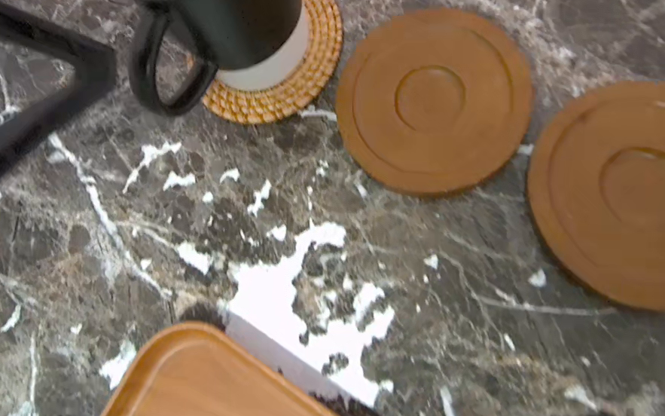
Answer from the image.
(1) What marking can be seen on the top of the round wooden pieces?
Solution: They have circular grooves, with a smaller ring in the middle.
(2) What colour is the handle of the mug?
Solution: The mug's handle is black.
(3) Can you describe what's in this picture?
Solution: A black mug with a pale base sits on a woven coaster near two round wooden discs and part of a wooden tray, all on a dark marbled surface.
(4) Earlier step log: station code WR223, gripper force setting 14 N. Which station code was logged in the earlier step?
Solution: Station code WR223.
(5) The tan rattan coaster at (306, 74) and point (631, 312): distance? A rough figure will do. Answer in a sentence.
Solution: The actual distance between the tan rattan coaster at (306, 74) and point (631, 312) is close to 210 mm.
